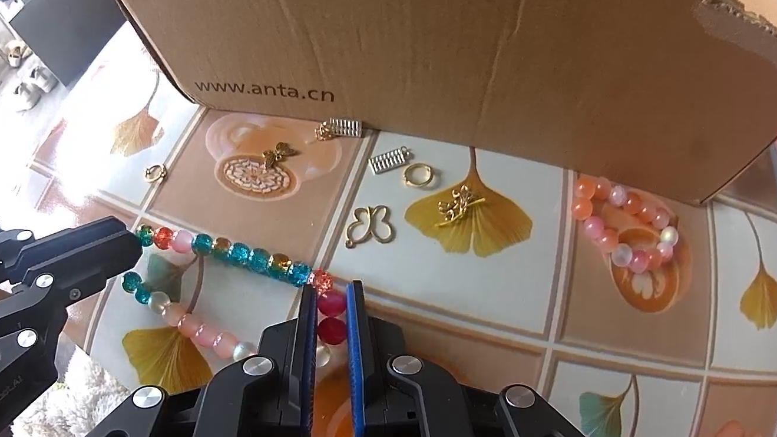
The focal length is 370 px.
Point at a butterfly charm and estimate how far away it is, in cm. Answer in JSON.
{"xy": [372, 227], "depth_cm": 14.6}
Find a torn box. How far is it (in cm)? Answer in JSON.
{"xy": [445, 15], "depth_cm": 9.5}
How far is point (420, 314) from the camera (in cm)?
12.9
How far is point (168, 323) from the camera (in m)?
0.140
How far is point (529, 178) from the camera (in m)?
0.144
